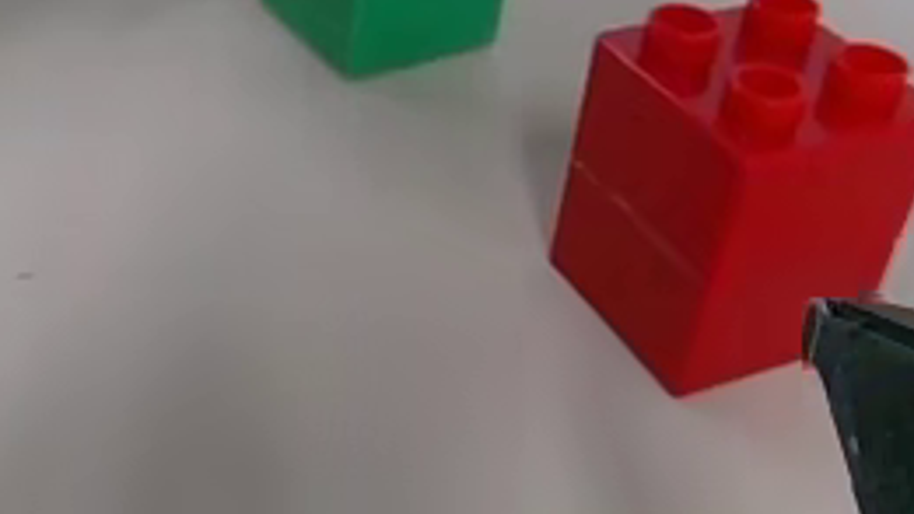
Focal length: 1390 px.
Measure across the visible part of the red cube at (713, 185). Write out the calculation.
Real span ≈ 4.9 cm
Opposite edges: (590, 297), (868, 47)
Span in the image = sqrt((868 - 590)^2 + (297 - 47)^2) = 374 px
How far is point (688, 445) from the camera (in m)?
0.176
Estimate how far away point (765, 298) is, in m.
0.176
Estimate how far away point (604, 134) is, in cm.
18.4
